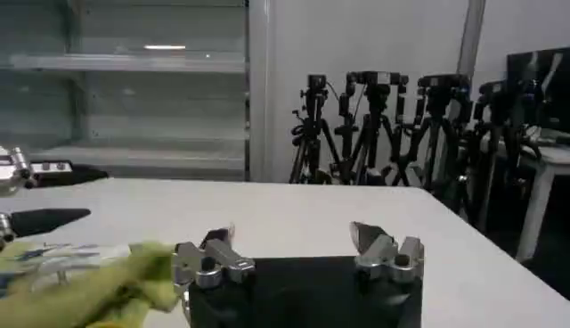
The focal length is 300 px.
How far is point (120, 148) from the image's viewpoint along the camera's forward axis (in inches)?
50.92

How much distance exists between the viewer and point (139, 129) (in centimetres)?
151.1

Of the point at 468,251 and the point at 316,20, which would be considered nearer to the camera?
the point at 468,251

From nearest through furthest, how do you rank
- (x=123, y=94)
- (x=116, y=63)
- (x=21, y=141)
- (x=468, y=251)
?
1. (x=468, y=251)
2. (x=116, y=63)
3. (x=21, y=141)
4. (x=123, y=94)

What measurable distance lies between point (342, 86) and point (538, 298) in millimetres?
1455

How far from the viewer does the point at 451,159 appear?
3.991 feet

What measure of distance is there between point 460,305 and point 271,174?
4.795 ft

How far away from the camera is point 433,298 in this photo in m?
0.32

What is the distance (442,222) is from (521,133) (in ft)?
3.01

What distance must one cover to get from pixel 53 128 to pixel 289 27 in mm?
1253

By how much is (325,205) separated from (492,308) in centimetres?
31.6

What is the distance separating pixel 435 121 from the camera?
4.119ft

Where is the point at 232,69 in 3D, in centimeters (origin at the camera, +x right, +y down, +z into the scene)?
(-20.9, -36.8, 108.8)

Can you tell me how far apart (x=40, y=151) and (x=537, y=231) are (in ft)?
6.94

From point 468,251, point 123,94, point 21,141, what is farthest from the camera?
point 123,94

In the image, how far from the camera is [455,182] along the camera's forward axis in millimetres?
1201

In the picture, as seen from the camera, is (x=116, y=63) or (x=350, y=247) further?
(x=116, y=63)

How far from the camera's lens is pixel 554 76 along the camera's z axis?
50.08 inches

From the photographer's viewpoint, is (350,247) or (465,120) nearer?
(350,247)

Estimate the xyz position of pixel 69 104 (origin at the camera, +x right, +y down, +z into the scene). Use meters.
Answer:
(-1.080, -0.320, 1.440)

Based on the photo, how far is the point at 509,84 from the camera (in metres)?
1.18

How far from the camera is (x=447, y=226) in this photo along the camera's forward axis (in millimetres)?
496

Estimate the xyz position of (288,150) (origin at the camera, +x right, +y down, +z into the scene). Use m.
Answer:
(-0.003, -0.113, 1.711)
